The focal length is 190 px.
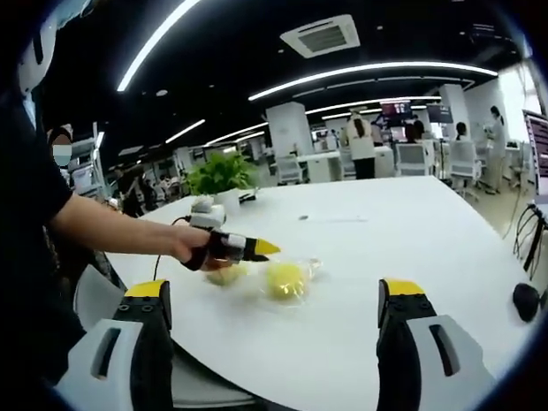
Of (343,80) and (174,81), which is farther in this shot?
(343,80)

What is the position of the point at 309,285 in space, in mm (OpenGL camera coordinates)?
(73, -166, -355)

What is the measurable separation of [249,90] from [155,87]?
7.091 feet

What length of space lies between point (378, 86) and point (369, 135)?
3.923 m

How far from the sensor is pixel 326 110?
213.12 inches

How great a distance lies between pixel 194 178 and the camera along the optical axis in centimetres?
89.2

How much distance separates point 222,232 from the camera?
34.2cm

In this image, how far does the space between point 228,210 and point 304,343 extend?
0.786 meters

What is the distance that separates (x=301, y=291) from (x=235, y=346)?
0.171 m

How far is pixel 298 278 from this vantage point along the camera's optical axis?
33.6cm

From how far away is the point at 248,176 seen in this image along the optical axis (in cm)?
97.0

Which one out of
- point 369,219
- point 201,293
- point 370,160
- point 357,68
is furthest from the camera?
point 357,68

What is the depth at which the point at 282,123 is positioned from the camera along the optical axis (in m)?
5.245

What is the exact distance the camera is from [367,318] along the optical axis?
23.5 centimetres

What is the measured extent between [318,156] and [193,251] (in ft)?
10.537

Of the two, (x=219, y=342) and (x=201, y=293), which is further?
(x=201, y=293)

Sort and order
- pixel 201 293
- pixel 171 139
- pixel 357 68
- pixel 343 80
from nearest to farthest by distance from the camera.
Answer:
pixel 201 293 → pixel 357 68 → pixel 343 80 → pixel 171 139

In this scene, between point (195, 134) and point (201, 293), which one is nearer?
point (201, 293)

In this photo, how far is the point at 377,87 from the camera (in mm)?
4396

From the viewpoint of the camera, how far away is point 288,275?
13.79 inches

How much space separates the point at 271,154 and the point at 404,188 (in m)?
5.080

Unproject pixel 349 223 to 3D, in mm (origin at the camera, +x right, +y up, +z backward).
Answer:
(249, -59, -580)

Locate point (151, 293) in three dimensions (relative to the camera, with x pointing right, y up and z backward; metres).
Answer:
(-0.066, -0.048, -0.077)
